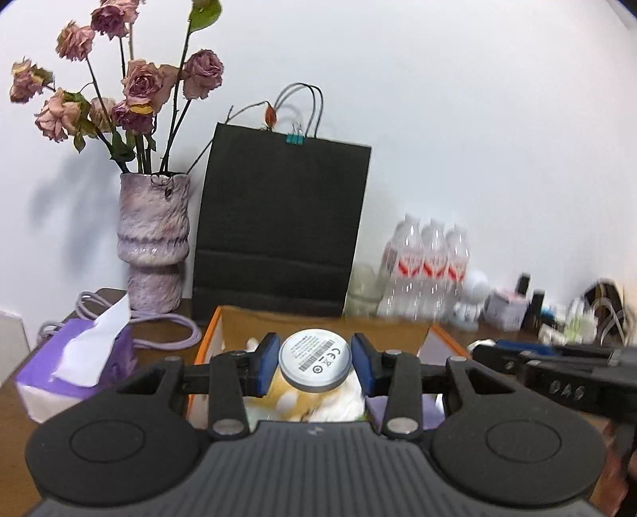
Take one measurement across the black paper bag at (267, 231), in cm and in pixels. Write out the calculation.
Actual size ≈ 25.0 cm
Opposite edges: (198, 220), (355, 246)
Size in the image = √((355 − 198)² + (246 − 220)²) = 159 px
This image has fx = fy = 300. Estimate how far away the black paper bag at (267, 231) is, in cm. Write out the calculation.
Depth = focal length × actual size / size in the image = 300 × 25.0 / 159 = 47.2 cm
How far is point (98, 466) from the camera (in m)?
0.036
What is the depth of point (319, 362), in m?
0.134
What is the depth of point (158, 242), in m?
0.419
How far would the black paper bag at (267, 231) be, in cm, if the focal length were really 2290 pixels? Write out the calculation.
Depth = focal length × actual size / size in the image = 2290 × 25.0 / 159 = 360.1 cm
